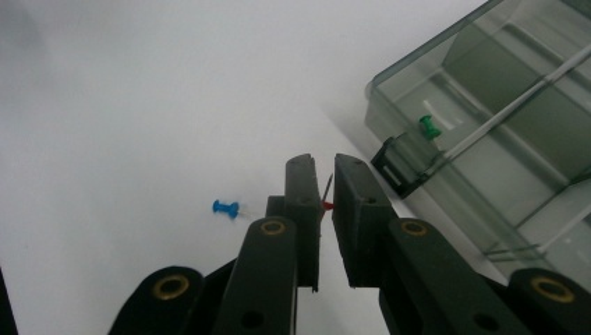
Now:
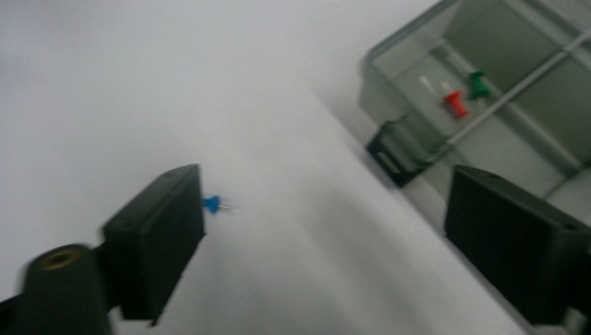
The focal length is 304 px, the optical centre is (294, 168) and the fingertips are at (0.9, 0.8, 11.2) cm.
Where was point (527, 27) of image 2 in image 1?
[512, 58]
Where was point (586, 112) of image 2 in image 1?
[567, 133]
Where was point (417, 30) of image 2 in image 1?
[418, 59]
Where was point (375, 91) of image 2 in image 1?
[380, 112]
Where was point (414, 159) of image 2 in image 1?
[414, 172]
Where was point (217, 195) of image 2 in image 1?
[237, 202]
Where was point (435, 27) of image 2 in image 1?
[434, 57]
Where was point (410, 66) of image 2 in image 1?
[412, 91]
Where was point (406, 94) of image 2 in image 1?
[407, 115]
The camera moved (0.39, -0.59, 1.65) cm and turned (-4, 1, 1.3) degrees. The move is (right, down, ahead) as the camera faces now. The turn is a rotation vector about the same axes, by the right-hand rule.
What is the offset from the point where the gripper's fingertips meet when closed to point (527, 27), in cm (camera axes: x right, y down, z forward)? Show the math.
Match in image 1: (512, 58)
Lens distortion: small
Without the rotation = (512, 58) rotated by (4, -1, -1.3) degrees = (507, 30)
Shift in x = 507 - 527 = -20 px
Pixels from centre = 507 - 294 = 213 px
Depth = (focal length × move right - pixels from centre × move ahead) / shift = (304 × 0.39 - 213 × 1.65) / (-20) = (118.56 - 351.45) / (-20) = -232.89 / (-20) = 11.6 cm
Right of the camera = (x - centre x) × depth / focal length = (527 - 294) × 11.6 / 304 = 8.9 cm
Down from the camera = (y - centre y) × depth / focal length = (27 - 168) × 11.6 / 304 = -5.4 cm
Offset = (right, down, depth) - fingertips = (8.9, -5.4, 11.6) - (0.9, 0.8, 11.2) = (8.0, -6.2, 0.4) cm
Would the fingertips close on that exact spot? no
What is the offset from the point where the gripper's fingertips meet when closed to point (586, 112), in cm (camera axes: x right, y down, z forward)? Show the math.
Match in image 1: (567, 133)
Lens distortion: small, but the parallax is too slight for a reliable depth
Estimated depth ≈ 12.9 cm
Right of the camera = (x - centre x) × depth / focal length = (586 - 294) × 12.9 / 304 = 12.4 cm
Down from the camera = (y - centre y) × depth / focal length = (112 - 168) × 12.9 / 304 = -2.4 cm
Offset = (right, down, depth) - fingertips = (12.4, -2.4, 12.9) - (0.9, 0.8, 11.2) = (11.5, -3.2, 1.7) cm
Would the fingertips close on that exact spot? no
